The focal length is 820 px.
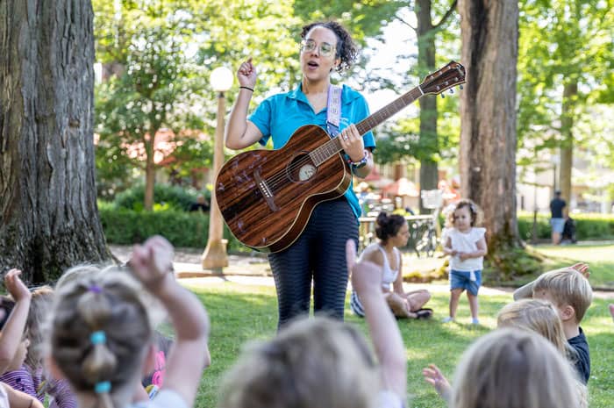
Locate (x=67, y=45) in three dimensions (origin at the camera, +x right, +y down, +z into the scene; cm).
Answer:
(-205, -136, 705)

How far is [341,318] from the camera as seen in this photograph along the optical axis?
3816mm

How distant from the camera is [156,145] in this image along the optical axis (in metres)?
25.5

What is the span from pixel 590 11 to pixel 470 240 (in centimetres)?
1947

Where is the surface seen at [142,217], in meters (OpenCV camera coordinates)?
(-4.52, 0.36, 22.56)

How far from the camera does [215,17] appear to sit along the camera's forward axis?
78.3 ft

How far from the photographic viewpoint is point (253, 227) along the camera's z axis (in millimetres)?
3994

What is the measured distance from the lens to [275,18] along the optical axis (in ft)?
75.3

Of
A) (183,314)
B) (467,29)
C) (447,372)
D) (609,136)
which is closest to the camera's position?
(183,314)

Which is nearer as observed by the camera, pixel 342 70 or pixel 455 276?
pixel 342 70

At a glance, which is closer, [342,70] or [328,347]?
[328,347]

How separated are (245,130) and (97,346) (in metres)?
2.32

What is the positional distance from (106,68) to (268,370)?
99.8ft

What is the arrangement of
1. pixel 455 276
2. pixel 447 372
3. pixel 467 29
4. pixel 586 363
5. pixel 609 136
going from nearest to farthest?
pixel 586 363, pixel 447 372, pixel 455 276, pixel 467 29, pixel 609 136

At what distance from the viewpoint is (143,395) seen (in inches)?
93.5

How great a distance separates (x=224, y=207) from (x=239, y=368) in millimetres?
2632

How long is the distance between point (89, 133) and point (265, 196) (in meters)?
3.71

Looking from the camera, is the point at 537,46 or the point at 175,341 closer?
the point at 175,341

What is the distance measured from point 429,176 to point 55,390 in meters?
23.2

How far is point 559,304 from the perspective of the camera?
3750 mm

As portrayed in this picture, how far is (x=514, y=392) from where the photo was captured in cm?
187

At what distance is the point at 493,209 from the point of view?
41.4ft

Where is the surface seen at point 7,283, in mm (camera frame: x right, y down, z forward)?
(-936, 250, 2568)
